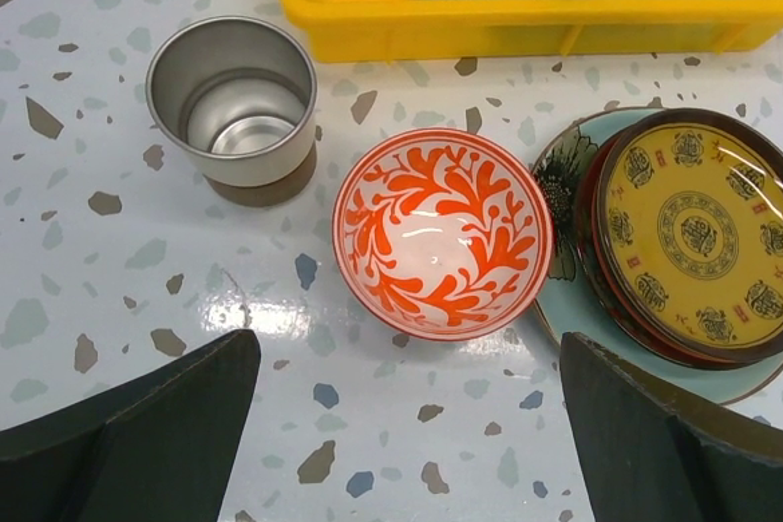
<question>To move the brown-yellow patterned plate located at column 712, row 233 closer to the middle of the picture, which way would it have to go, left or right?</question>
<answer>left</answer>
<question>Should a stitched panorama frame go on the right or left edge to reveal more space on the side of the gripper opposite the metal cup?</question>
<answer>right</answer>
